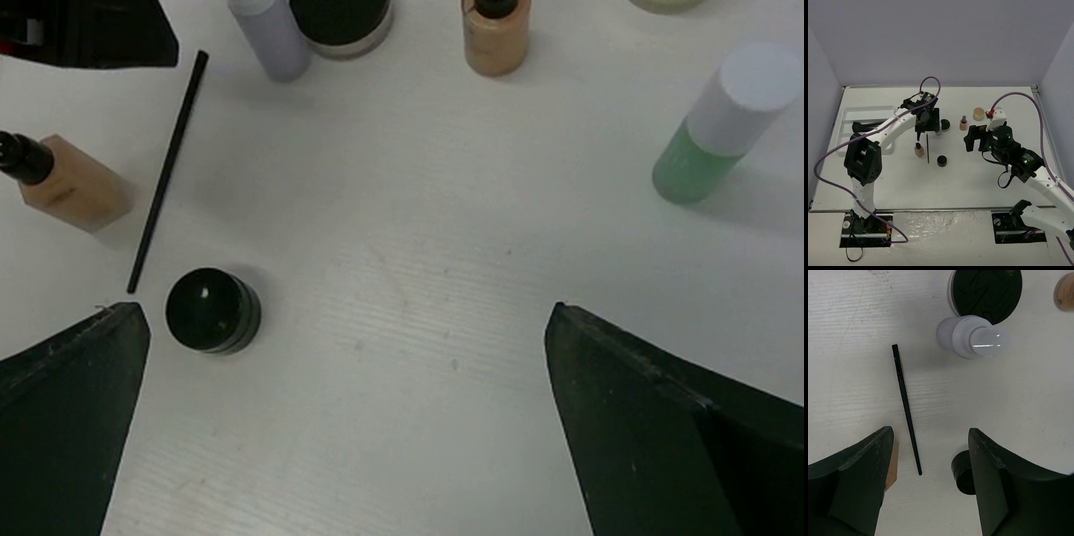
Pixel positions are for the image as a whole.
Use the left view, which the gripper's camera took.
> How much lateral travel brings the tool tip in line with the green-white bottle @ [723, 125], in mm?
right 152
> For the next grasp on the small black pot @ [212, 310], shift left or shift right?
left
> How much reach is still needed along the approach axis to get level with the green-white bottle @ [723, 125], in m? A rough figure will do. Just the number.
0.12
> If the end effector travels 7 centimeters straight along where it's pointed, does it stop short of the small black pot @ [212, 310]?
Yes
